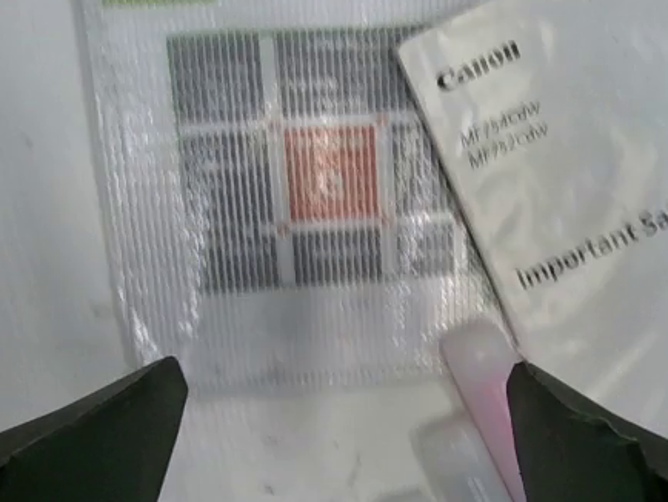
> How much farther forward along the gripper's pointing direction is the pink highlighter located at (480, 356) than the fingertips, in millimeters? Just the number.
57
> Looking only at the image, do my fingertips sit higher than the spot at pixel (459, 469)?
Yes.
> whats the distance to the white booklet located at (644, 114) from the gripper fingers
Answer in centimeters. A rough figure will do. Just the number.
15
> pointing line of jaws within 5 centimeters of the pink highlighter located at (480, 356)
No.
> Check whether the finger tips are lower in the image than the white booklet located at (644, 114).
Yes.
